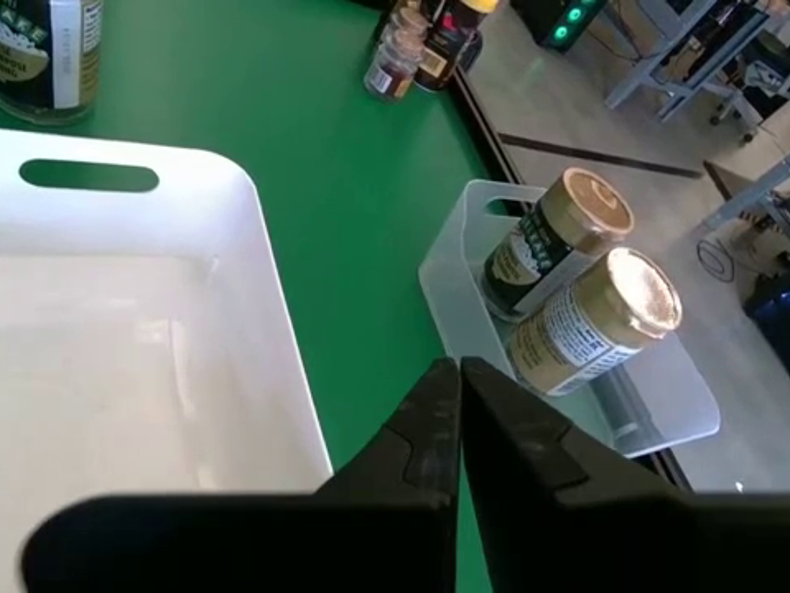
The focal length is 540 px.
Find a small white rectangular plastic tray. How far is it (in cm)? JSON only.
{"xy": [94, 373], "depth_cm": 25.8}
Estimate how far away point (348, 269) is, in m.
0.375
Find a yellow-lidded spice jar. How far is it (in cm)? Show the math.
Position in the image: (609, 313)
Edges: (564, 288), (618, 363)
Size in the image = √((618 - 564)² + (363 - 288)²) = 92 px
Actual size ≈ 5.5 cm
Distance = focal length × actual size / size in the image = 540 × 5.5 / 92 = 32.3 cm
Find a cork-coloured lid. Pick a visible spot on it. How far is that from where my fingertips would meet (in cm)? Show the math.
Where the fingertips would meet: pixel (451, 386), depth ≈ 10.9 cm
Cork-coloured lid: pixel (603, 206), depth ≈ 34.6 cm
Forward = object depth - fingertip depth = 34.6 - 10.9 = 23.7 cm
Right of the fingertips ≈ 12.1 cm
Down from the fingertips ≈ -7.5 cm
Straight-line distance = √(forward² + right² + down²) = √(23.7² + 12.1² + (-7.5)²) = 27.6 cm
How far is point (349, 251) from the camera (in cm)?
38.5
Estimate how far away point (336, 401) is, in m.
0.313
